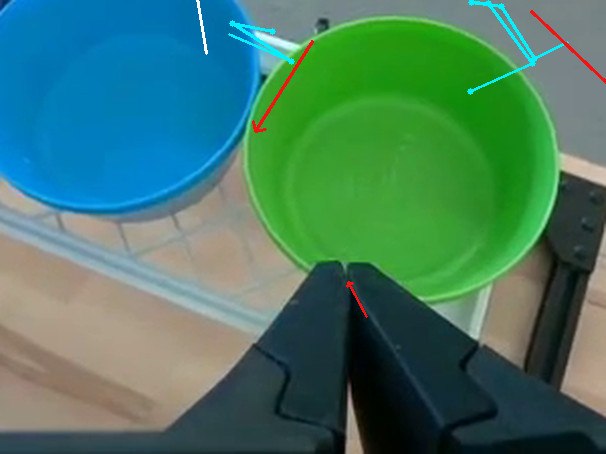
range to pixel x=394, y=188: 0.282 meters
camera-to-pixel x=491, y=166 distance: 0.283 meters
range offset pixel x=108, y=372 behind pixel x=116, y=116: 0.123 meters
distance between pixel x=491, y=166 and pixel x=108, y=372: 0.272 meters
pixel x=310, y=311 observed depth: 0.086 meters
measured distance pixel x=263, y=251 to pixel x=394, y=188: 0.177 meters
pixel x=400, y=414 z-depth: 0.076 meters
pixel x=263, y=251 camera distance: 0.443 meters
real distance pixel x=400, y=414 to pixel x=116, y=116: 0.251 meters
